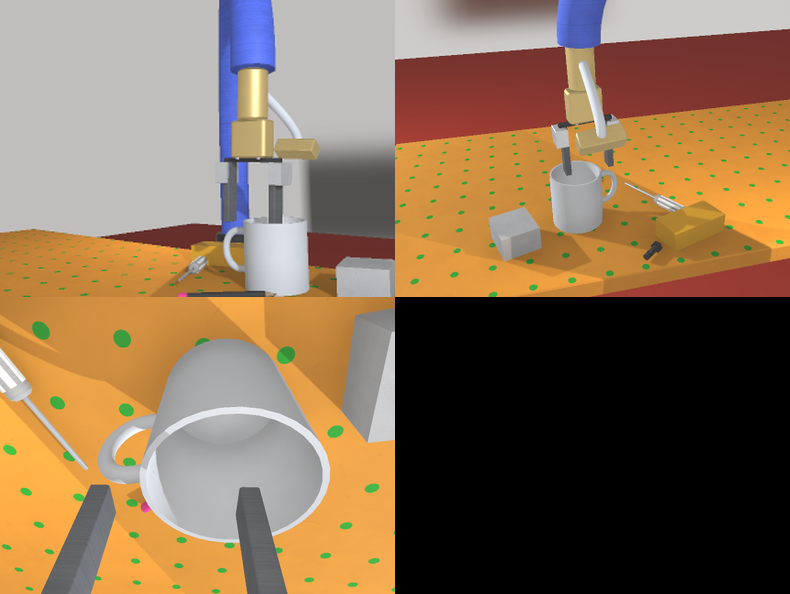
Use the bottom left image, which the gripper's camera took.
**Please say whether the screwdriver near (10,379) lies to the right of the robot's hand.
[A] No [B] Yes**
A

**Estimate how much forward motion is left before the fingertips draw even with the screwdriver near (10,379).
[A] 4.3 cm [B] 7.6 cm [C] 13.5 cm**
B

